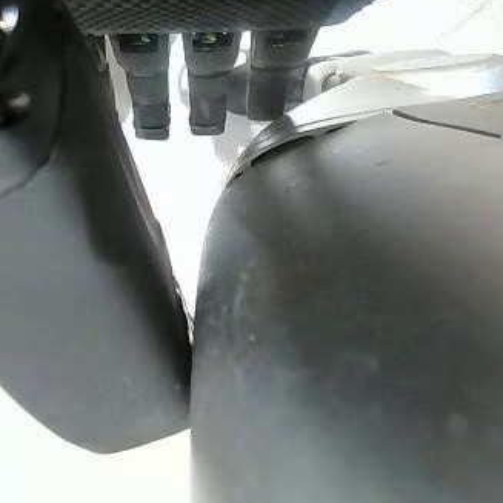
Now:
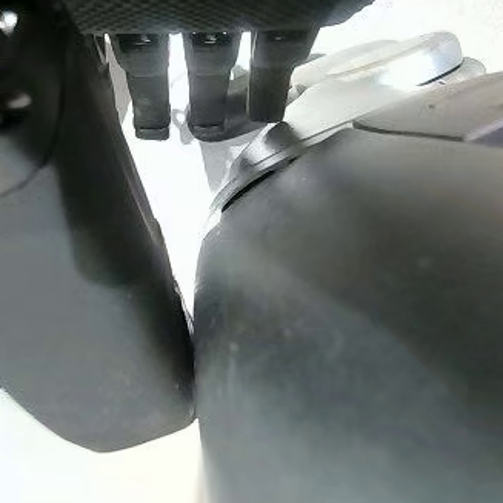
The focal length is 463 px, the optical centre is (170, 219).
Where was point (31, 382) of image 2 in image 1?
on the gripper
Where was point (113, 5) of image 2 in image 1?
on the gripper
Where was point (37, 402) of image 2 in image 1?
on the gripper
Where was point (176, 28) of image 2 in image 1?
on the gripper
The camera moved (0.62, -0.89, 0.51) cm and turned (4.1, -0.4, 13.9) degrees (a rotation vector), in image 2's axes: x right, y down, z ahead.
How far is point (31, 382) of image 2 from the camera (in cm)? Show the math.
Same point in image 1: it moves with the camera, so can't triangulate
Depth by eye ≈ 7.5 cm
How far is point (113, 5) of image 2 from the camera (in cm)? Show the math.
Same point in image 1: it moves with the camera, so can't triangulate
Depth by eye ≈ 5.7 cm
